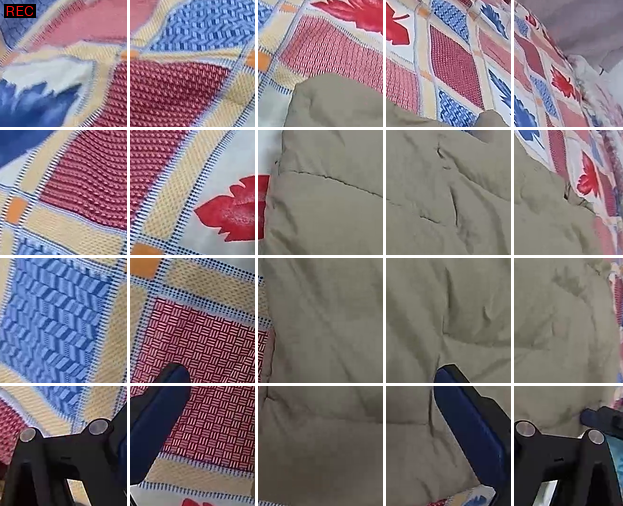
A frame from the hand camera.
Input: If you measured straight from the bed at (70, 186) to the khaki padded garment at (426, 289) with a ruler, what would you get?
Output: around 23.1 cm
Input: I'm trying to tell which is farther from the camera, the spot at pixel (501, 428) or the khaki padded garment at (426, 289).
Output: the khaki padded garment at (426, 289)
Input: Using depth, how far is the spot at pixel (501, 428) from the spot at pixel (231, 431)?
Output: around 14.6 cm
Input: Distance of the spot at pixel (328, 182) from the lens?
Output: around 14.4 cm
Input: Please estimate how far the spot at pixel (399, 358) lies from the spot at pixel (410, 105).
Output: around 23.8 cm
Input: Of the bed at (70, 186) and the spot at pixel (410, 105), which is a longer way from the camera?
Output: the spot at pixel (410, 105)
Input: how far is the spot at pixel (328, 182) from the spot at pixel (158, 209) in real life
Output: around 10.1 cm
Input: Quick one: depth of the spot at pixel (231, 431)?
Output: around 14.5 cm
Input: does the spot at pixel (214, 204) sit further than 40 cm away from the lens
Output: no
